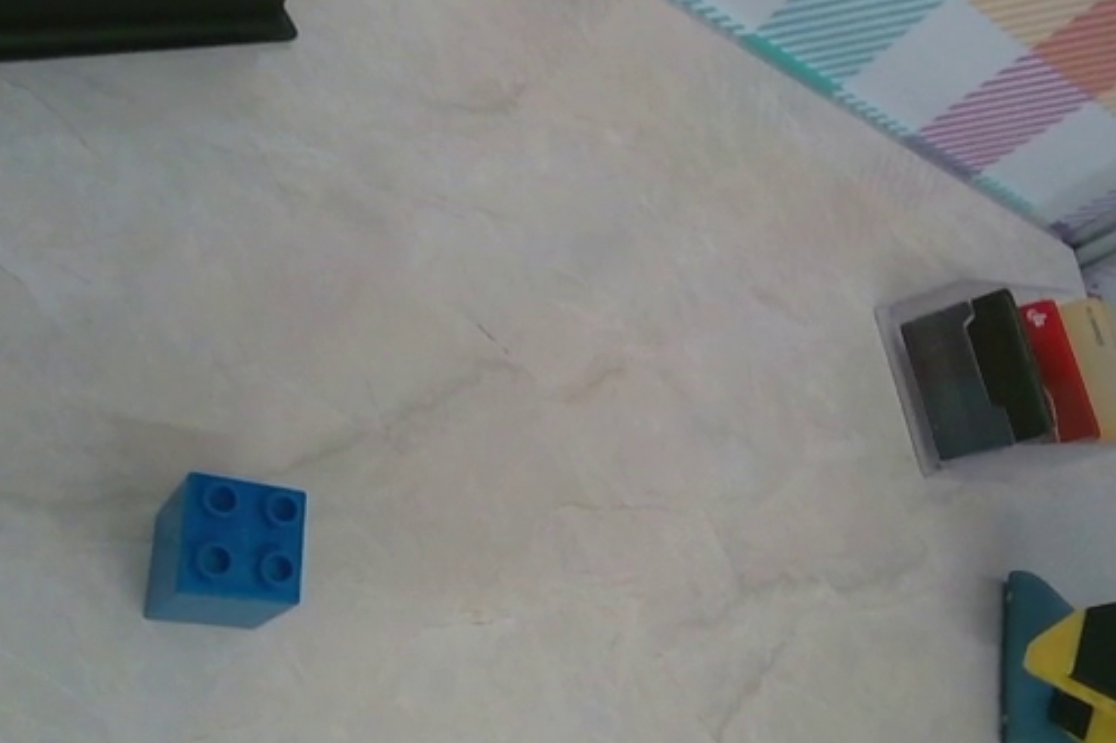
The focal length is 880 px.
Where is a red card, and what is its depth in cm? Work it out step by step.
Location: (1045, 325)
Edge pixels: (1039, 303), (1080, 440)
Size in the image = √((1080 - 1039)² + (440 - 303)²) = 143 px
Actual size ≈ 8.4 cm
Distance from the camera = focal length × actual size / size in the image = 880 × 8.4 / 143 = 51.7 cm
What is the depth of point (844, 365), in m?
0.484
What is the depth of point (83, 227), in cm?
26.9
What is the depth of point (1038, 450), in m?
0.489
